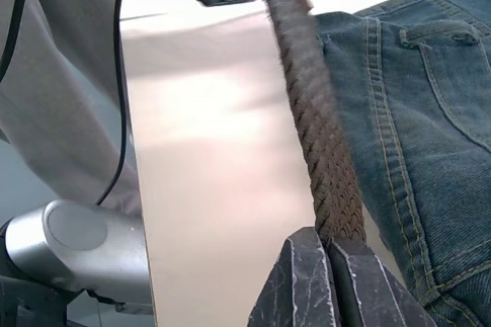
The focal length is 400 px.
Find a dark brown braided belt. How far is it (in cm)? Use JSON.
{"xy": [314, 119], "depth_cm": 9.8}
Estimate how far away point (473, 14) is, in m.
0.294
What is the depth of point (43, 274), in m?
0.309
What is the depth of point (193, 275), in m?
0.209
